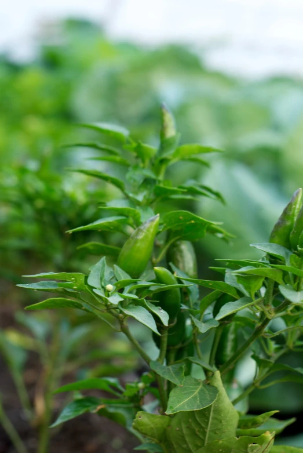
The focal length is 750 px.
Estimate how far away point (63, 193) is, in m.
0.866
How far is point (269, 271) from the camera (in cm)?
51.7
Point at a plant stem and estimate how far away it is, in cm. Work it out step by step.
Position in the image: (244, 347)
Edge pixels: (221, 374), (278, 307)
Span in pixels = sqrt((278 - 221)**2 + (374 - 307)**2) = 88 px
Real span ~ 6.9 cm
Distance from the camera = focal length * real span / span in pixels = 750 * 6.9 / 88 = 58.8 cm
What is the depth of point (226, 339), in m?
0.629
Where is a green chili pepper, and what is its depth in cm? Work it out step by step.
Position in the image: (138, 248)
Edge pixels: (127, 273), (157, 214)
Span in pixels = sqrt((157 - 127)**2 + (273 - 214)**2) = 66 px
Real span ~ 5.1 cm
Distance from the camera = focal length * real span / span in pixels = 750 * 5.1 / 66 = 58.0 cm
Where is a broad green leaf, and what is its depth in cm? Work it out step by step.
Position in the image: (92, 385)
Edge pixels: (53, 392), (119, 383)
Span in pixels = sqrt((119 - 53)**2 + (392 - 383)**2) = 67 px
Real span ~ 5.8 cm
Distance from the camera = focal length * real span / span in pixels = 750 * 5.8 / 67 = 64.9 cm
